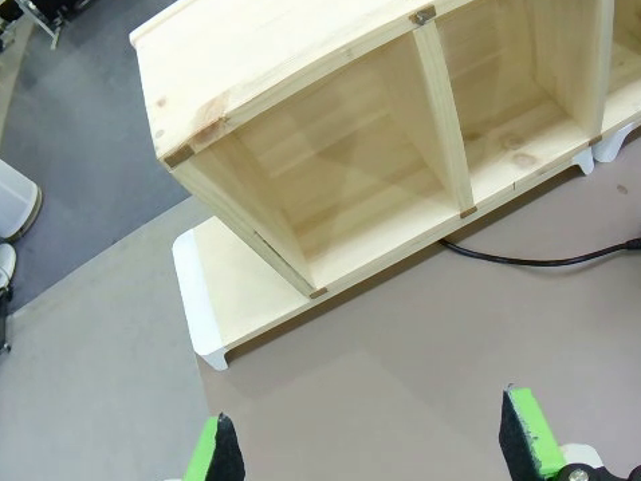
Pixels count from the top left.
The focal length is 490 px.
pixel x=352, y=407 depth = 0.53 meters.
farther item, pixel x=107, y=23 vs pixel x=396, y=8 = Pixel x=107, y=23.
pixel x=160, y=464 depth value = 1.47 meters.
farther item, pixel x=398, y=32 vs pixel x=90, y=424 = Pixel x=90, y=424.
